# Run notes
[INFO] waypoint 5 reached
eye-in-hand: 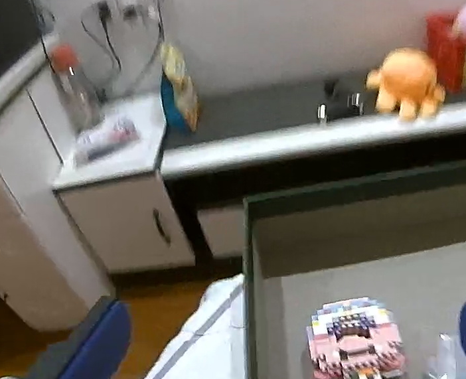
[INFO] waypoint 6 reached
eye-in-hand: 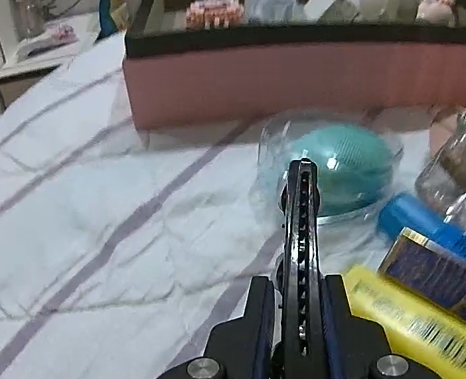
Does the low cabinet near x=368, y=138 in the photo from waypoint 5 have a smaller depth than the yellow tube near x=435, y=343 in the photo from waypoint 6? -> No
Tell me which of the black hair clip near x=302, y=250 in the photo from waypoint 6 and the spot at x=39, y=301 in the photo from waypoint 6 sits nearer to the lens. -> The black hair clip near x=302, y=250 in the photo from waypoint 6
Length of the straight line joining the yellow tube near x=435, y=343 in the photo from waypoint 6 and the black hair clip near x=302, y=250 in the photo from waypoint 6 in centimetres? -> Approx. 5.7cm
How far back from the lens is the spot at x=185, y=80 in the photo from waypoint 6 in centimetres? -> Approx. 22.3cm
